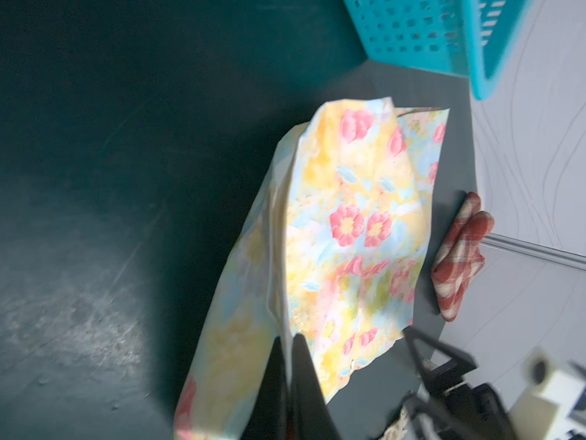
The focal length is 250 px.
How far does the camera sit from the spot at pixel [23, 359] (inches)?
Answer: Roughly 4.9 inches
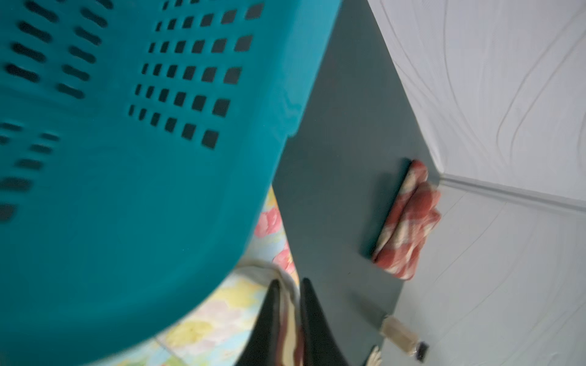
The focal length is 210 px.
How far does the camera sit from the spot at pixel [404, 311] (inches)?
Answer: Roughly 24.5 inches
